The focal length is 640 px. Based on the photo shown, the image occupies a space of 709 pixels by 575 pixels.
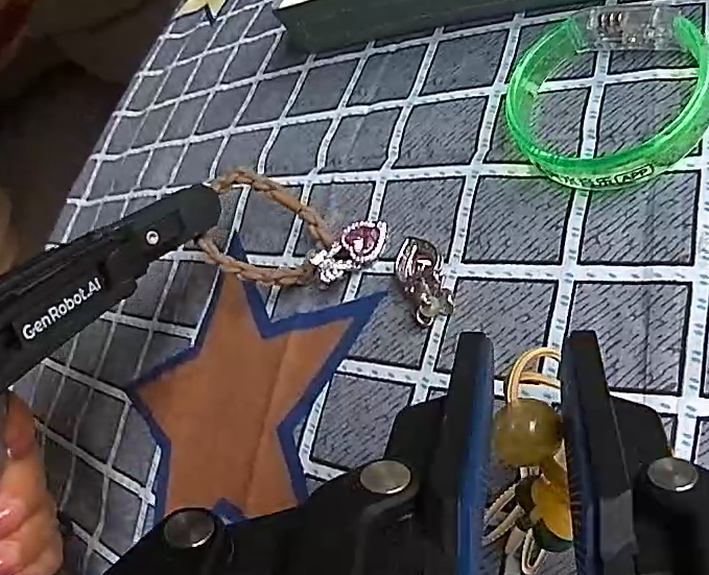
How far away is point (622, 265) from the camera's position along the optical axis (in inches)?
7.11

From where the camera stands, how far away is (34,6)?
1701 mm

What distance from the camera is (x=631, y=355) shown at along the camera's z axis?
16.8 centimetres

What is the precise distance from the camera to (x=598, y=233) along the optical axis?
18.9 cm

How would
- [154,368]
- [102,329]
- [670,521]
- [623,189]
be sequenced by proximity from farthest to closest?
[102,329] → [154,368] → [623,189] → [670,521]

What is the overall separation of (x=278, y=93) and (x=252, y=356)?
15.6cm

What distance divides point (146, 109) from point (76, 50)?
1.556m

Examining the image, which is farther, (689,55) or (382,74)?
(382,74)

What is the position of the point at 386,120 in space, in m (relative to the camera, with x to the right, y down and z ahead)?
(0.013, -0.072, 0.273)

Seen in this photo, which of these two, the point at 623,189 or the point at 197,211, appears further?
the point at 197,211

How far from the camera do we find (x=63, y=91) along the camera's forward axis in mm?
2407

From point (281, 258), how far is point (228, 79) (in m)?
0.167

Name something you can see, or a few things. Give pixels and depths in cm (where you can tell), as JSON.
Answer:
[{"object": "amber bead cord", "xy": [529, 435]}, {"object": "braided tan bracelet", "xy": [274, 237]}, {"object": "brown star", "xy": [247, 399], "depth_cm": 25.6}, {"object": "green bangle", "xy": [613, 101]}]

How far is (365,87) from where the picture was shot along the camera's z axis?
0.296 m

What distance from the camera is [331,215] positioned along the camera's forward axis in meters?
0.270

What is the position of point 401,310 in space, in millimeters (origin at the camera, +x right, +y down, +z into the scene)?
(16, 8, 227)

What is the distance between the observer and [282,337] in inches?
10.16

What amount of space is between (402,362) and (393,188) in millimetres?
74
